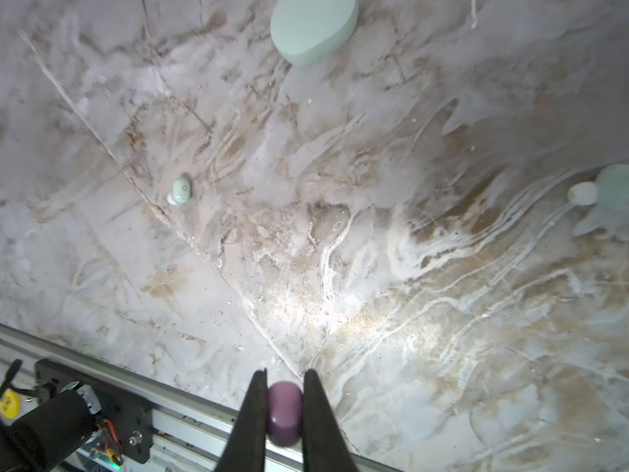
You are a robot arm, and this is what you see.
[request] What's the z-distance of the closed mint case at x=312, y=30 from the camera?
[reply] The camera is separated from the closed mint case at x=312, y=30 by 17.5 cm.
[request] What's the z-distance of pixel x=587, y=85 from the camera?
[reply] The camera is separated from pixel x=587, y=85 by 16.6 cm.
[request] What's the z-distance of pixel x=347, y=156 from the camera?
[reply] The camera is separated from pixel x=347, y=156 by 20.1 cm.
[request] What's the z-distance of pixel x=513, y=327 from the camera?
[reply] The camera is separated from pixel x=513, y=327 by 18.8 cm.
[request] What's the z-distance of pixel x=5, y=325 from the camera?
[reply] The camera is separated from pixel x=5, y=325 by 35.0 cm.
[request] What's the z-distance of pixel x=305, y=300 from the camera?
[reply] The camera is separated from pixel x=305, y=300 by 22.2 cm.
